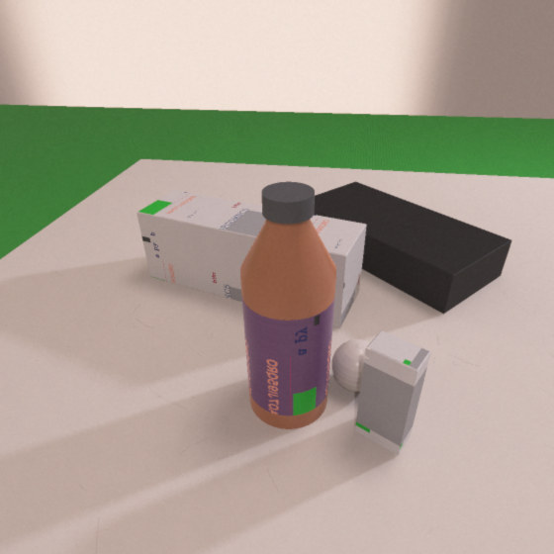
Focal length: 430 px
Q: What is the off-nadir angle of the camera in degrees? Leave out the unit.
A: 57
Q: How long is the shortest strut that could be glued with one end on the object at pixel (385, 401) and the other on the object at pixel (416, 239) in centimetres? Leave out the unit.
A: 14.9
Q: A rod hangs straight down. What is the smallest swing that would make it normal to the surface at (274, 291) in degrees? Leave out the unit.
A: 64
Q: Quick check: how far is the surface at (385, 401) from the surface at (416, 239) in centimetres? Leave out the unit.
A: 22.5
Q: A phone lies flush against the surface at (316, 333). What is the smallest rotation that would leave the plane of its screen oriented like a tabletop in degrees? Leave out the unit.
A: 90
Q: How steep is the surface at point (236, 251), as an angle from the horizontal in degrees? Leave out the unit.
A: 90
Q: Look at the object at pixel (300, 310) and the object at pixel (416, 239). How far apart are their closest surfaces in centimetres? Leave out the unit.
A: 15.1
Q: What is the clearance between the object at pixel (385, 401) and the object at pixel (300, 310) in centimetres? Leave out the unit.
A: 2.7
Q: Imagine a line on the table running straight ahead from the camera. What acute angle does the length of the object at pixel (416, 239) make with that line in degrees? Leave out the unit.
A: 37
